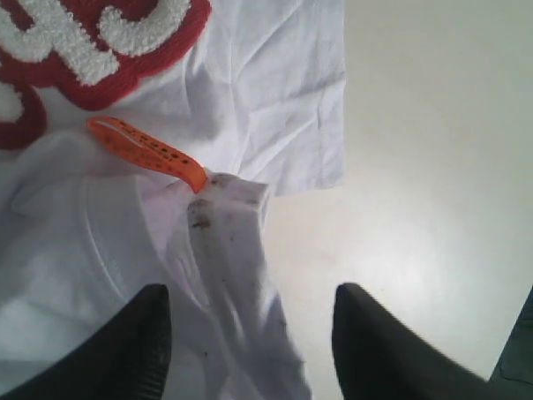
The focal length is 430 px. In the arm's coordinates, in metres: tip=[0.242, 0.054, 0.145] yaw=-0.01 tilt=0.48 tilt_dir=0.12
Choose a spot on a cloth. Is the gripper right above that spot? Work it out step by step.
Cloth: pixel (75, 227)
Going straight down, the gripper lands at: (199, 258)
Error right in the image ≈ -0.038 m
Error up in the image ≈ 0.010 m
Image right, in the arm's axes = (cos(yaw), sin(yaw)) = (cos(-0.01), sin(-0.01)) = (1.000, -0.010)
Image up, in the arm's axes = (-sin(yaw), cos(yaw)) = (0.010, 1.000)
Move = error right × image right + error up × image up = -0.038 × (1.000, -0.010) + 0.010 × (0.010, 1.000) = (-0.038, 0.010) m
Goal = tip + move = (0.242, 0.054) + (-0.038, 0.010) = (0.204, 0.064) m
Distance to move = √((-0.038)² + 0.010²) = 0.039 m
Lined up (within 0.02 m)? 0.039 ≥ 0.02, so no
